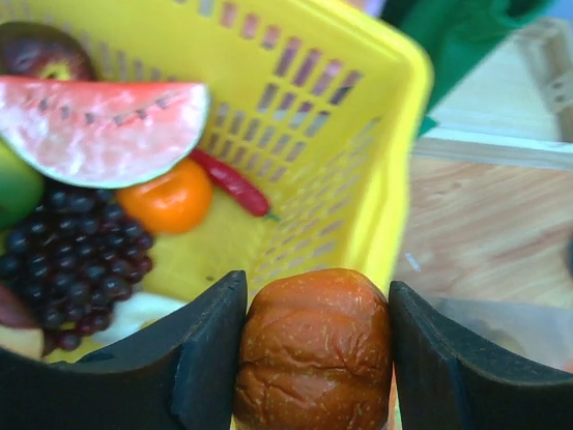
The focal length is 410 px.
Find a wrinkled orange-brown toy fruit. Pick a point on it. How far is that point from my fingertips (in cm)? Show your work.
Where the fingertips would meet: pixel (318, 286), depth ≈ 14.9 cm
Wrinkled orange-brown toy fruit: pixel (314, 372), depth ≈ 11.1 cm
Forward = object depth - fingertip depth = 11.1 - 14.9 = -3.8 cm
Right of the fingertips ≈ -0.1 cm
Down from the fingertips ≈ 1.9 cm
Distance = √(forward² + right² + down²) = √((-3.8)² + (-0.1)² + 1.9²) = 4.2 cm
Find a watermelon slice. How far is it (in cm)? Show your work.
Pixel: (92, 129)
Edges: (92, 186), (96, 82)
Size in pixels = √((96 - 92)² + (186 - 82)²) = 104 px
Actual size ≈ 7.7 cm
Distance = focal length · actual size / size in pixels = 410 · 7.7 / 104 = 30.4 cm
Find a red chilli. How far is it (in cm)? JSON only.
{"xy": [234, 182], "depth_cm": 40.9}
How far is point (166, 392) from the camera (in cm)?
7.1
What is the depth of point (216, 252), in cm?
41.5
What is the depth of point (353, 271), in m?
0.14
